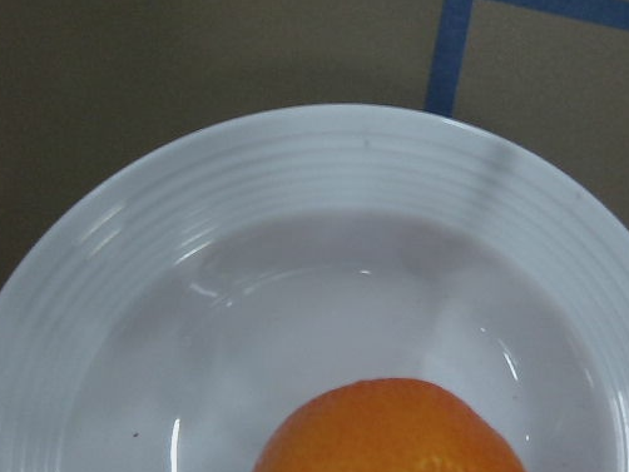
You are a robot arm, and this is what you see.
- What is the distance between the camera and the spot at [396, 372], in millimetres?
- 190 mm
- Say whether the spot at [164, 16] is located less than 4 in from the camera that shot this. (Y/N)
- N
